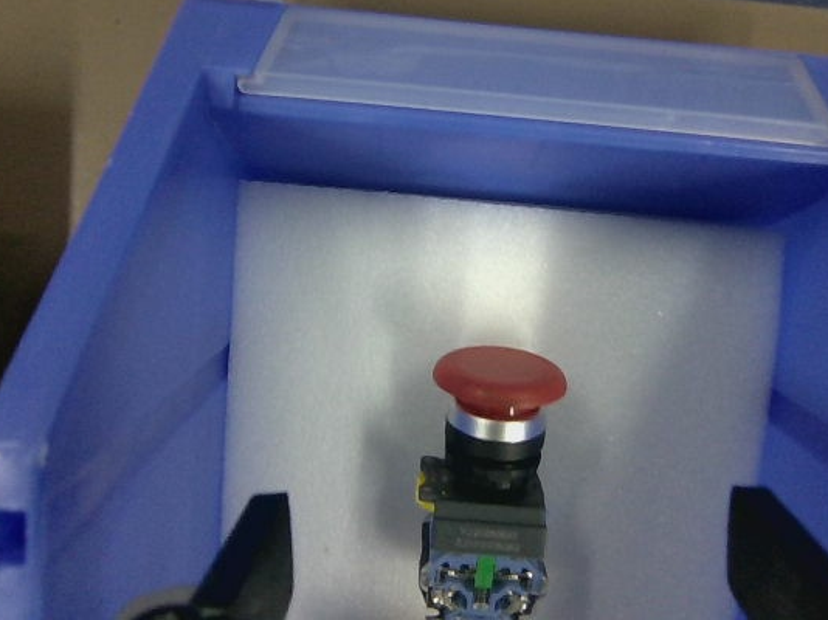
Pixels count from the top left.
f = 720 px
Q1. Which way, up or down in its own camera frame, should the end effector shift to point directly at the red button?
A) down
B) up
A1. B

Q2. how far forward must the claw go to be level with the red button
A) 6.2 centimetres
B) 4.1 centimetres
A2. B

